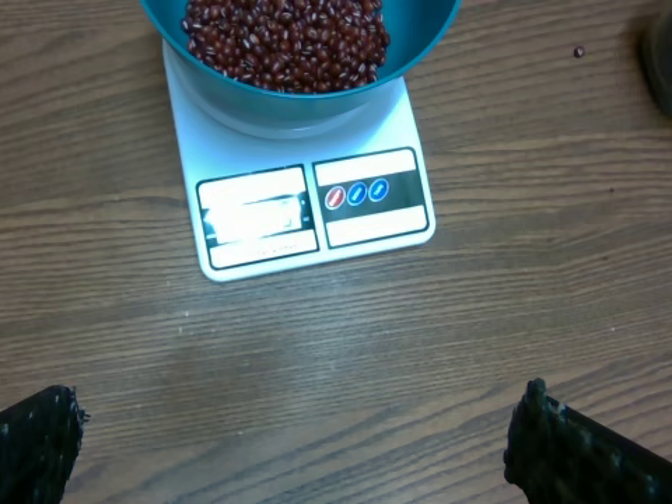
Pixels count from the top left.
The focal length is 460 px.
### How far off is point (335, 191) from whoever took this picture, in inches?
11.4 in

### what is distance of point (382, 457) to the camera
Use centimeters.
28.6 cm

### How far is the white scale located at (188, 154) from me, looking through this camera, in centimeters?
27.5 cm

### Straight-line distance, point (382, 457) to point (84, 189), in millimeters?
256 mm

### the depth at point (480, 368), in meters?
0.306 m

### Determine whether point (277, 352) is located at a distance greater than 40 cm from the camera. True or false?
false

